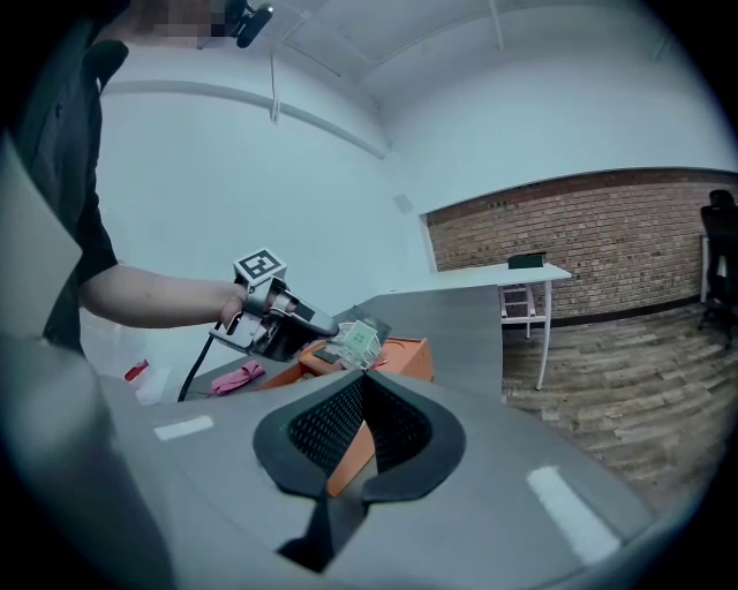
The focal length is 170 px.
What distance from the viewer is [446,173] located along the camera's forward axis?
1418 millimetres

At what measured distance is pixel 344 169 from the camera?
3.739 ft

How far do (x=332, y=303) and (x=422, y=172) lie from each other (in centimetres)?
159.9

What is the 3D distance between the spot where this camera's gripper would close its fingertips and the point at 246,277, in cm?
21.7

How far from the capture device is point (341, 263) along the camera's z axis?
103.5cm

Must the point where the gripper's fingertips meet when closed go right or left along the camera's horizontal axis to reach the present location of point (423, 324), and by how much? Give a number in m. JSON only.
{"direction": "right", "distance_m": 0.191}

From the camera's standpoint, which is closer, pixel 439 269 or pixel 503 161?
pixel 503 161

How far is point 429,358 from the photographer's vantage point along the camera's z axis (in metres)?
0.284

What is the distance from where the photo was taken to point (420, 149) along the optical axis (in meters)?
1.479

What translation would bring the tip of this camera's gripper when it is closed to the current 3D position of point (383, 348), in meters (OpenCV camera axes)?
(0.035, 0.060, 0.219)

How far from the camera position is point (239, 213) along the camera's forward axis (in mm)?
610

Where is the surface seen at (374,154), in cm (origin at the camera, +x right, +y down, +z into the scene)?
(5.3, -136.0, 149.2)

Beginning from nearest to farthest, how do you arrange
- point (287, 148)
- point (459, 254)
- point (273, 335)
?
point (273, 335)
point (287, 148)
point (459, 254)

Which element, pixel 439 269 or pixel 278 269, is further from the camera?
pixel 439 269

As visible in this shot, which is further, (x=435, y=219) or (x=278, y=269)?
(x=435, y=219)

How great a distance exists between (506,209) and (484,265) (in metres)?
0.591

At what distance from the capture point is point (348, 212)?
3.707ft

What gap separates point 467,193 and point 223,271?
1883 millimetres

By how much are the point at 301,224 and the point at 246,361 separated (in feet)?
2.264

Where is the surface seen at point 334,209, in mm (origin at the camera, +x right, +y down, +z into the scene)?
(-216, -516, 1037)

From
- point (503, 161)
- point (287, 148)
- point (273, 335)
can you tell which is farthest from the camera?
point (503, 161)

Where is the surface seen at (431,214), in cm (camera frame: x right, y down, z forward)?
(68.7, -82.5, 175.7)

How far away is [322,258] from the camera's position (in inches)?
36.69

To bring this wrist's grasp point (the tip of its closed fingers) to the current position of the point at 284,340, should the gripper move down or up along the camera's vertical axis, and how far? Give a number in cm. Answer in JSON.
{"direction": "down", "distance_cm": 2.6}

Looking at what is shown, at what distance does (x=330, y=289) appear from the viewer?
37.53 inches

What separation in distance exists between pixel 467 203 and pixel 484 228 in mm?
308

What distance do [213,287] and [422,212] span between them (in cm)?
183.8
